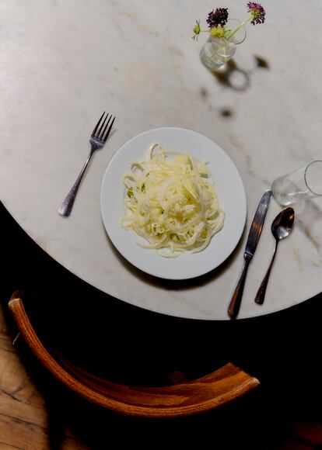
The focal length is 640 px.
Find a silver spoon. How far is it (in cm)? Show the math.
Pixel: (278, 235)
Edges: (258, 303), (288, 208)
Span in pixels = sqrt((288 - 258)**2 + (303 - 208)**2) = 100 px
Actual span ~ 17.2 cm
Depth = focal length * actual span / span in pixels = 640 * 17.2 / 100 = 110.1 cm
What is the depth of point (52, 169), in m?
1.049
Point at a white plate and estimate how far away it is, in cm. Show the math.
Pixel: (223, 191)
Edges: (141, 135), (208, 271)
Span in pixels = sqrt((208 - 141)**2 + (271 - 135)**2) = 152 px
Actual span ~ 24.7 cm
Depth = focal length * actual span / span in pixels = 640 * 24.7 / 152 = 104.0 cm
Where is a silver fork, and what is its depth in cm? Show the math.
Pixel: (94, 146)
Edges: (61, 215), (110, 115)
Span in pixels = sqrt((110 - 61)**2 + (215 - 115)**2) = 111 px
Actual span ~ 18.8 cm
Depth = focal length * actual span / span in pixels = 640 * 18.8 / 111 = 108.4 cm
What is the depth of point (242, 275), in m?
1.060
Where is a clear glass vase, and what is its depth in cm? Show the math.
Pixel: (222, 46)
Edges: (204, 65), (242, 26)
Span in pixels = sqrt((242 - 204)**2 + (65 - 26)**2) = 54 px
Actual span ~ 9.5 cm
Depth = focal length * actual span / span in pixels = 640 * 9.5 / 54 = 112.6 cm
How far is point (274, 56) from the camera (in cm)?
117.4
